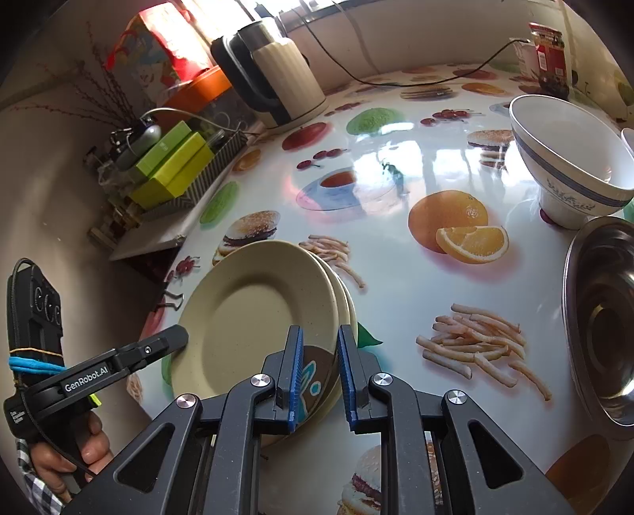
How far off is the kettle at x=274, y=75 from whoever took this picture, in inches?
12.6 inches
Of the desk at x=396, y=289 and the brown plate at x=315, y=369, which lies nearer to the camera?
The brown plate
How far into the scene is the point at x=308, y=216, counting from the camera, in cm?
23.5 centimetres
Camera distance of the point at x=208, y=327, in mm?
178 millimetres
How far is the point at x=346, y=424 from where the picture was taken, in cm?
12.0 centimetres
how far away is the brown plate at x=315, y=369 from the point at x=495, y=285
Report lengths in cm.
11.8 centimetres
